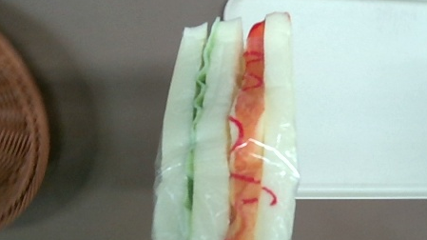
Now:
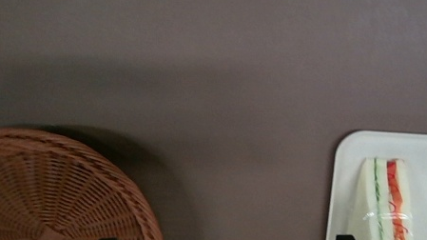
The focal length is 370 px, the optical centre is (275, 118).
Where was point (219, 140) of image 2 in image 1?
[103, 6]
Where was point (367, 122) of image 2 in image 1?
out of view
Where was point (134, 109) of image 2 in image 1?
out of view
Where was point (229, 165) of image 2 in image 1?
[117, 33]
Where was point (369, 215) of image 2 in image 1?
hidden
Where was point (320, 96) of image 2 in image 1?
out of view
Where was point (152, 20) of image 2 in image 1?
out of view
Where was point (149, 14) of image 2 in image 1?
out of view
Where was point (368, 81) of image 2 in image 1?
out of view
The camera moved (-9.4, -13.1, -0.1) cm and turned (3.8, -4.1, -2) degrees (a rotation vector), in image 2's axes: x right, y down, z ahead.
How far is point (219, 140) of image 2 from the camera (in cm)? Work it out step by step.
Same point in image 1: (103, 6)
Lens distortion: small
Without the rotation = (103, 6) rotated by (-3.8, 4.1, 2) degrees = (140, 30)
Disparity in y = 30 - 140 = -110 px
Pixels from centre = 30 - 118 = -88 px
Depth = (focal length * move down - pixels from centre * move ahead) / disparity = (370 * (-13.1) - (-88) * (-0.1)) / (-110) = (-4847 - 8.8) / (-110) = -4855.8 / (-110) = 44.1 cm
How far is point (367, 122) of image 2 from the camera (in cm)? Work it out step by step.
Same point in image 1: out of view, so can't triangulate
Depth by eye ~ 43.4 cm
